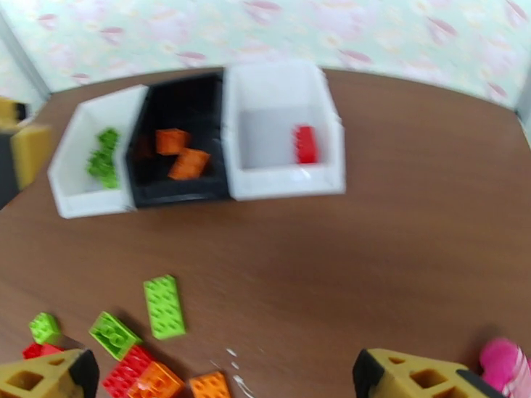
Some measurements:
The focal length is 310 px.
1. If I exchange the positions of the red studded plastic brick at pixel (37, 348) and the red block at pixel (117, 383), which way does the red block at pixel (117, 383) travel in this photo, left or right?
left
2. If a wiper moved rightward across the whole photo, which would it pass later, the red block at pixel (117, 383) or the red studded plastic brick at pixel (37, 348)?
the red block
